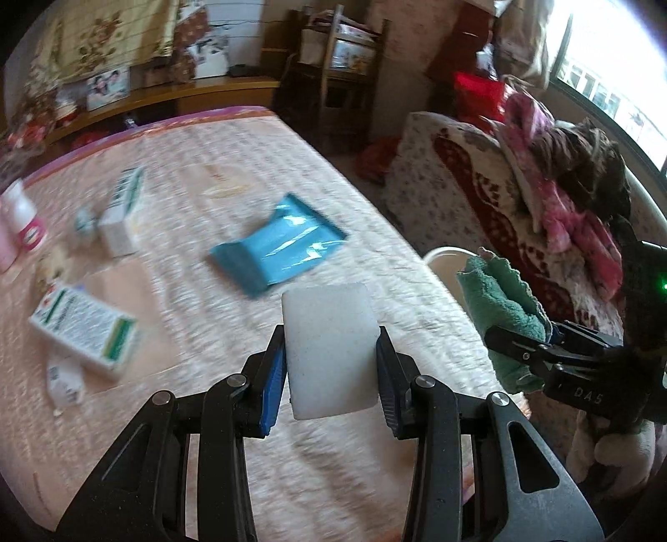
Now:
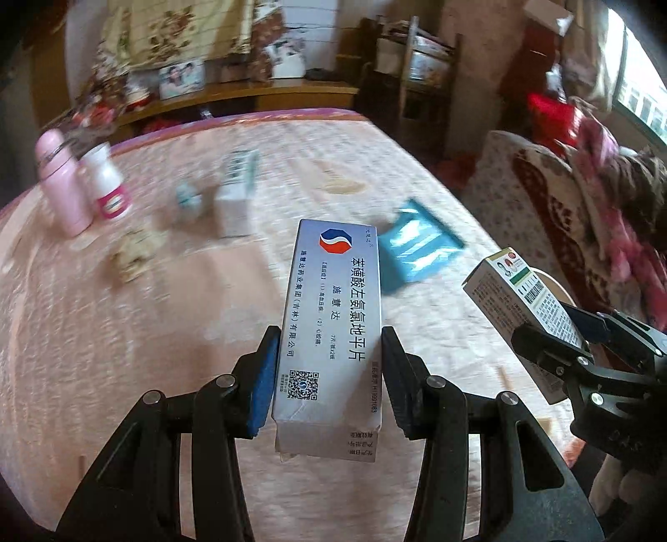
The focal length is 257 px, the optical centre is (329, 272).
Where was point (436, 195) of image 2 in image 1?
[328, 185]
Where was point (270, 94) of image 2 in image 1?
[191, 95]
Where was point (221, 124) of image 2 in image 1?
[131, 137]
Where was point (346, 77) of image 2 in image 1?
[270, 71]
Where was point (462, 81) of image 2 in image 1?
[388, 66]
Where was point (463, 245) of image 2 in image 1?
[346, 235]
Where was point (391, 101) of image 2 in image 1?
[312, 91]
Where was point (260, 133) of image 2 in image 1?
[162, 142]
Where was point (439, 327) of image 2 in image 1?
hidden
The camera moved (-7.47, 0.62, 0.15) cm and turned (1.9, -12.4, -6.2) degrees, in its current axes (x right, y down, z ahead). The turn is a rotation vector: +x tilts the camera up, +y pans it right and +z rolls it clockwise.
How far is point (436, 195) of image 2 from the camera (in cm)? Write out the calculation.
In image 1: (328, 185)
Lens distortion: too large to triangulate
Depth by eye ≈ 37.2 cm
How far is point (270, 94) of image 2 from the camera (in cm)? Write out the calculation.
In image 1: (191, 95)
Lens distortion: too large to triangulate
Depth by eye ≈ 106.7 cm
